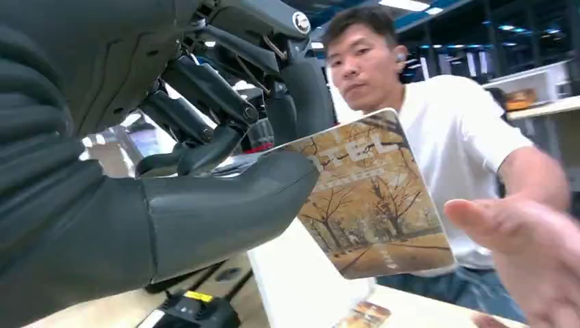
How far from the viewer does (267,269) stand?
1.086 feet

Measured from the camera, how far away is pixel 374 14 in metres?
0.571

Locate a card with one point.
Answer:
(373, 198)

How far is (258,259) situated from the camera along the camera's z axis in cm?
32.6

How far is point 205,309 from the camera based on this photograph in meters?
0.433

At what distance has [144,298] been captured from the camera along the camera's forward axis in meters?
0.620
